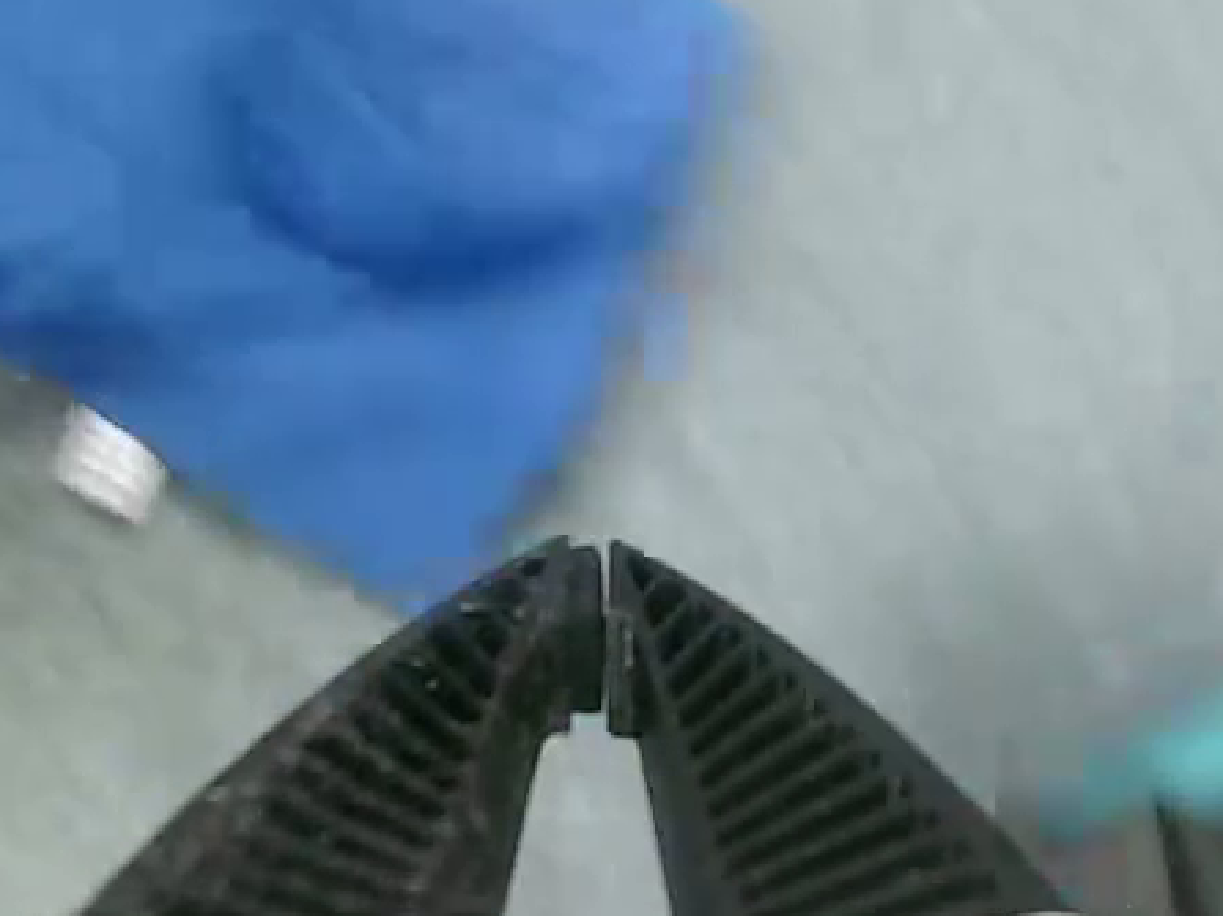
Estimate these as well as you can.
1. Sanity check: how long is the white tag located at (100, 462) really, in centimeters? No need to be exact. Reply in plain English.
I make the white tag located at (100, 462) about 2 centimetres.
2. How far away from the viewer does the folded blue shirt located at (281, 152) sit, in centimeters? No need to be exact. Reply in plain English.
I'd say 25 centimetres.
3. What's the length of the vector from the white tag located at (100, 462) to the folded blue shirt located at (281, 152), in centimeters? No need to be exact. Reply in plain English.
They're about 7 centimetres apart.
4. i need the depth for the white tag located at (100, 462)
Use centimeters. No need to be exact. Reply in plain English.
25 centimetres.
